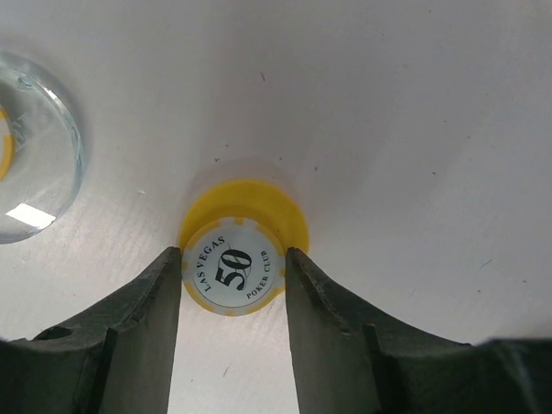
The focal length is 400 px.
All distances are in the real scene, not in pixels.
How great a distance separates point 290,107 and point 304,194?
0.109ft

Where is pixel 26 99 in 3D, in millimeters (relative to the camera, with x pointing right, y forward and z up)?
(-86, 127, 37)

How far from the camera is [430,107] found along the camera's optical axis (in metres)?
0.15

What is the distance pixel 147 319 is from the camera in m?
0.08

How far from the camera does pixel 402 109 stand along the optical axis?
0.496ft

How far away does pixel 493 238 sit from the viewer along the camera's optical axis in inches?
6.70

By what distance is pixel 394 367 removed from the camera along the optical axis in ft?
0.15

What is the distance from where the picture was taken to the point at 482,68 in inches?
5.96

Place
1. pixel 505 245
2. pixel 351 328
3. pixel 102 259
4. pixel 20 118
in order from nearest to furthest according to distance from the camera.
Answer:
pixel 351 328 → pixel 20 118 → pixel 102 259 → pixel 505 245

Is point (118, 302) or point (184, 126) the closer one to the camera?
point (118, 302)

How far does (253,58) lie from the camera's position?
0.14m

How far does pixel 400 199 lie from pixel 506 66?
0.199ft

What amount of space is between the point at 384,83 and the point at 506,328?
12.1cm

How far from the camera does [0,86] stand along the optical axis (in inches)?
4.84

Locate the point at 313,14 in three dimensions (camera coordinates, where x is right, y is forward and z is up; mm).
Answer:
(13, 138, 67)

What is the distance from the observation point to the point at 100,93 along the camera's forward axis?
13.4 cm

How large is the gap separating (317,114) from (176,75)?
5.3cm

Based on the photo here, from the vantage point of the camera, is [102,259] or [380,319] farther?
[102,259]

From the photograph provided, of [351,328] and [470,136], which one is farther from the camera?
[470,136]

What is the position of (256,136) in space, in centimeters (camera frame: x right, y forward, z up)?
(-0.7, 14.6, 2.6)

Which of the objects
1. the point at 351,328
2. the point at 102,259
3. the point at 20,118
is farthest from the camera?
the point at 102,259

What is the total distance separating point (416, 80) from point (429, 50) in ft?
0.04

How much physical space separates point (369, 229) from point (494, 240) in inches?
2.11
